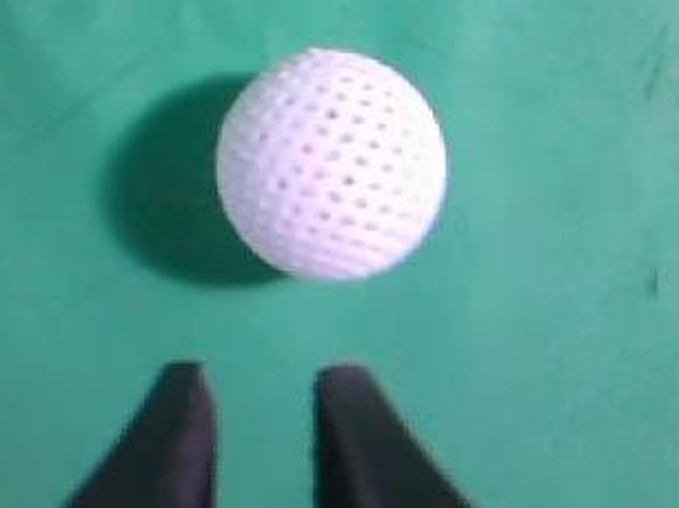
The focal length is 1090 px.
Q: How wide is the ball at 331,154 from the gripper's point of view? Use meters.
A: 0.04 m, roughly.
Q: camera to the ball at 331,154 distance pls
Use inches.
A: Its depth is about 7 in.
